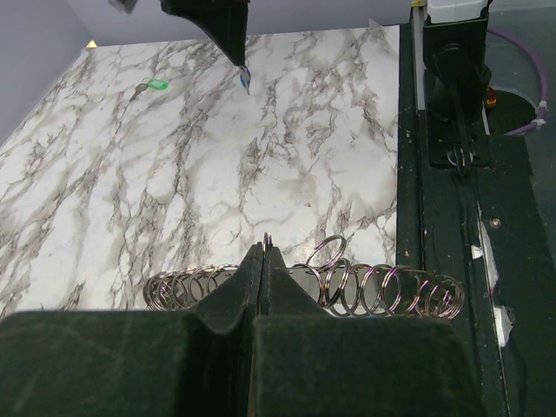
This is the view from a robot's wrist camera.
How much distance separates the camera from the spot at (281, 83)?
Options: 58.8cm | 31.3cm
58.8cm
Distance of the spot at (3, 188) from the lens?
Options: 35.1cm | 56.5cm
56.5cm
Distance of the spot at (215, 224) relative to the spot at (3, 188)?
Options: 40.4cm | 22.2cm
40.4cm
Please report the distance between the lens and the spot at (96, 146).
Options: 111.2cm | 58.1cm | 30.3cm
58.1cm
